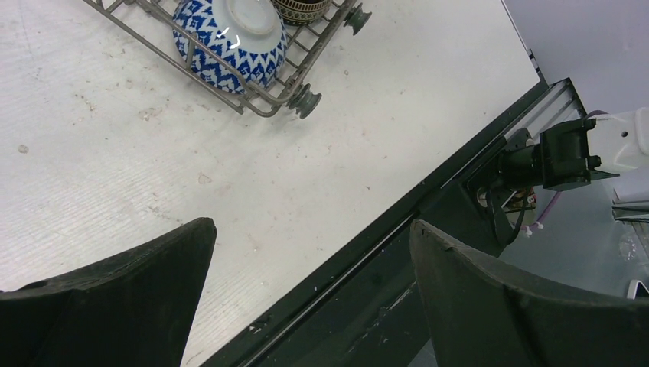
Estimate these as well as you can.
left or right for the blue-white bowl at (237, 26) left
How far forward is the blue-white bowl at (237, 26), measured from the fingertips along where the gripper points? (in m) 0.216
